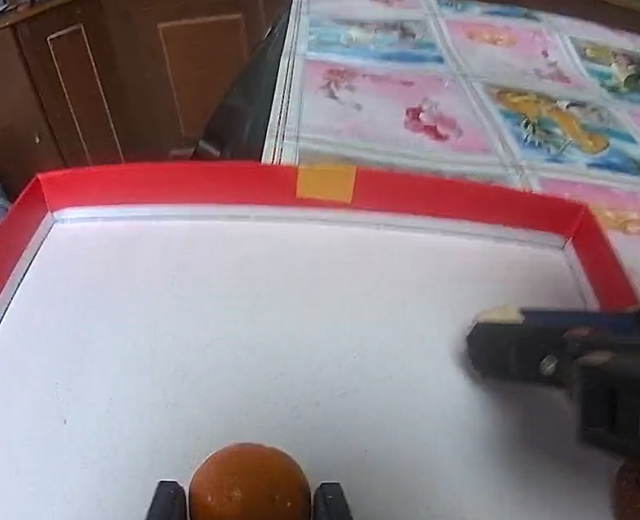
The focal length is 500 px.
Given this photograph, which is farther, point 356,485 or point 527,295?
point 527,295

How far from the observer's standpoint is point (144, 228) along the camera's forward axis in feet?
0.72

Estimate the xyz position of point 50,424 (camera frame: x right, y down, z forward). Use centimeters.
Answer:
(-9.1, 5.3, 14.5)

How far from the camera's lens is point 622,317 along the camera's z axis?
0.457 feet

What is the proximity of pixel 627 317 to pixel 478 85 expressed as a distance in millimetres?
302

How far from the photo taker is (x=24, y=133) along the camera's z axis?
1233 mm

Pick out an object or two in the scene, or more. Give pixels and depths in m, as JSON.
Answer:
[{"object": "orange", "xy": [249, 505], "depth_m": 0.101}, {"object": "red-rimmed tray", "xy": [174, 177], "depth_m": 0.217}]

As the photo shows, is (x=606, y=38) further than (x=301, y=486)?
Yes

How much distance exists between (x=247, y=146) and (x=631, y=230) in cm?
23.1

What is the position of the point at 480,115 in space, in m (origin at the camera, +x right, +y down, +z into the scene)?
(0.118, -0.109, 0.348)

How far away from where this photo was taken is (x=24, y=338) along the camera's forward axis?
17.1 centimetres

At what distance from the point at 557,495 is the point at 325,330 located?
101mm

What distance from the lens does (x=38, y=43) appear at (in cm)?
108.9

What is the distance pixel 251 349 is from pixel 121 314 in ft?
0.18

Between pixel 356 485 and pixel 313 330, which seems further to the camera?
pixel 313 330

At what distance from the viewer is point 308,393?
0.16 meters

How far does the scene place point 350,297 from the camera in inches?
7.72

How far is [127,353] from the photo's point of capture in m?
0.17
